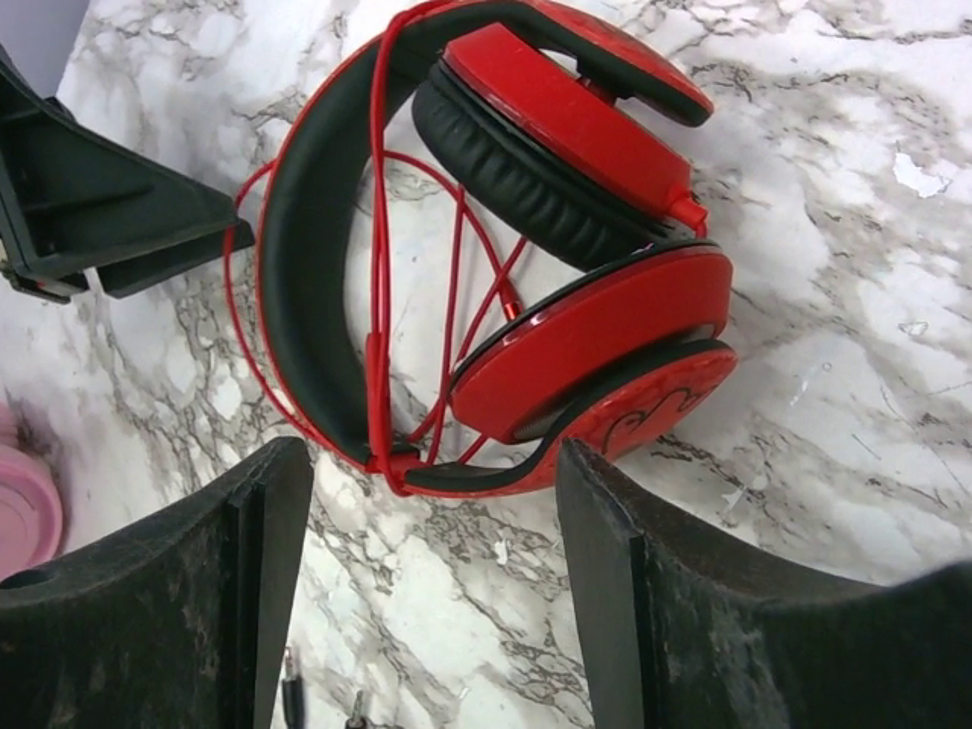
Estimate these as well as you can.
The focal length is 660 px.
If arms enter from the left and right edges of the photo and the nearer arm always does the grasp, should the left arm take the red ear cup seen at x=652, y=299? no
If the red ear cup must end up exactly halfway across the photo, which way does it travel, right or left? left
